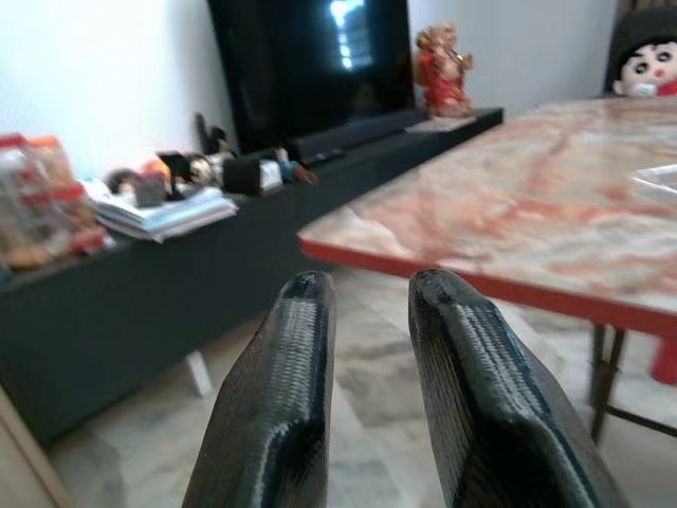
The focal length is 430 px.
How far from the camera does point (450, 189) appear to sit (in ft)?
1.59

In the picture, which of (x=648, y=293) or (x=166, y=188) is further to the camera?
(x=166, y=188)

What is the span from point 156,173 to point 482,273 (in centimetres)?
94.9

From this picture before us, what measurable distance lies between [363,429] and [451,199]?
2.713 feet

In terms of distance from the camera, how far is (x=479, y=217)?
39.3 centimetres

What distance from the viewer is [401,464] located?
998 millimetres

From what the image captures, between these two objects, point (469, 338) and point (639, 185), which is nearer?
point (469, 338)

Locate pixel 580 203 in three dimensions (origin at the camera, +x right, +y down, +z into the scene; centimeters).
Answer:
(21.5, -4.3, 39.1)

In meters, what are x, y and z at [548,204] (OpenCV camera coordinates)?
(0.191, -0.043, 0.399)

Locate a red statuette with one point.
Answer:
(443,72)

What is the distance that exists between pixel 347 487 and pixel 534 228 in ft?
2.70

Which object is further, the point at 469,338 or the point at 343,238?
the point at 343,238

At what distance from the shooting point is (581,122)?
73.8cm

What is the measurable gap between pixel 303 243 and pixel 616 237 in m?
0.26

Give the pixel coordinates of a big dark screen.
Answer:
(308, 58)

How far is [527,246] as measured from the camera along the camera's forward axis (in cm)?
32.5

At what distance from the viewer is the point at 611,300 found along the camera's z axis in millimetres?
245

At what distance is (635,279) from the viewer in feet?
0.86

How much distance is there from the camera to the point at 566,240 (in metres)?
0.32
